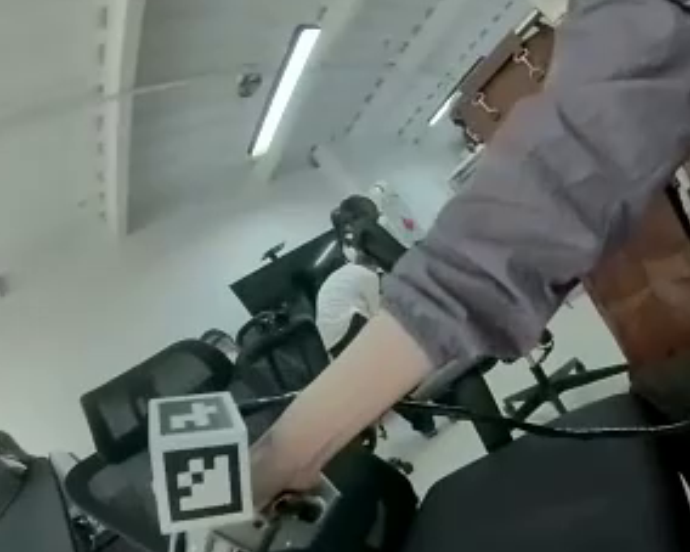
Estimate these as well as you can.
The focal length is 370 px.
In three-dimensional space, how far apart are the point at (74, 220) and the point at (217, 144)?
The distance separating the point at (74, 220) and the point at (217, 144) is roughly 1.45 m.
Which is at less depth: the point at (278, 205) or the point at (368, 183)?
Of the point at (278, 205) and the point at (368, 183), the camera is closer to the point at (278, 205).
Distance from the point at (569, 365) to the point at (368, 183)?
The direct distance between the point at (368, 183) and the point at (569, 365) works out to 3.75 m.
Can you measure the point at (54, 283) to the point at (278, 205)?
The 3D distance between the point at (54, 283) and the point at (278, 205) comes to 2.39 m.
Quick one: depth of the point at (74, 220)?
The range from the camera to the point at (74, 220) is 2.74 m.
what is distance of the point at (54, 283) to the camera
The camera sees the point at (54, 283) at a depth of 2.49 m.
